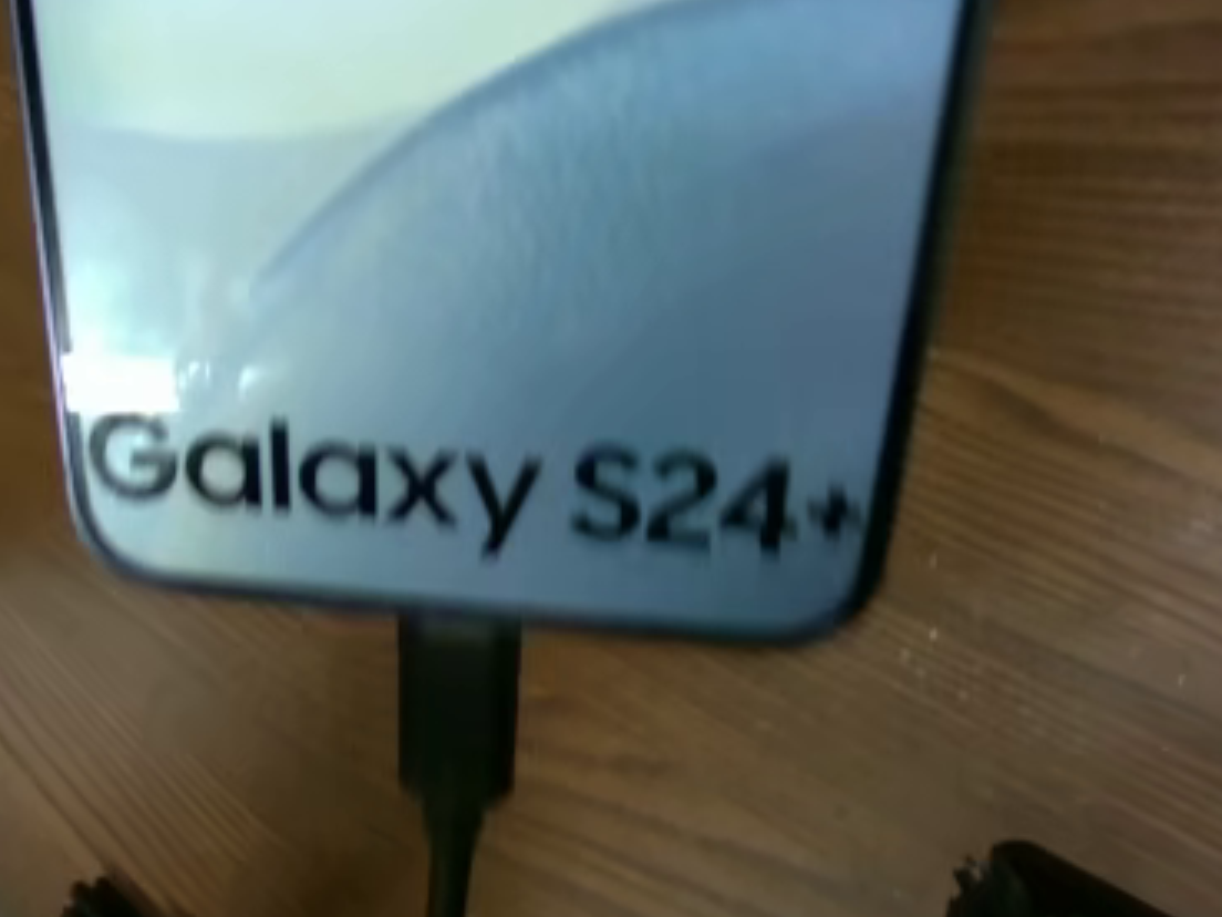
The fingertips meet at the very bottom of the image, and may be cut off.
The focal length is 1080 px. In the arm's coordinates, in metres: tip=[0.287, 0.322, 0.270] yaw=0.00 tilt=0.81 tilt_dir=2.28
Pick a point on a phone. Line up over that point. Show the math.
Phone: pixel (496, 157)
Going straight down, the gripper lands at: (976, 738)
Error right in the picture ≈ 0.013 m (as if seen from straight overhead; perspective puts the point's pixel left of the landing spot)
Error up in the picture ≈ 0.060 m
Picture right, in the arm's axes = (cos(yaw), sin(yaw)) = (cos(0.00), sin(0.00)) = (1.000, 0.000)
Picture up, in the arm's axes = (-sin(yaw), cos(yaw)) = (0.000, 1.000)
Move = error right × picture right + error up × picture up = 0.013 × (1.000, 0.000) + 0.060 × (0.000, 1.000) = (0.013, 0.060) m
New position = tip + move = (0.287, 0.322) + (0.013, 0.060) = (0.300, 0.382) m
Length of the move = √(0.013² + 0.060²) = 0.061 m
Lined up before the move (within 0.02 m)? 0.061 ≥ 0.02, so no
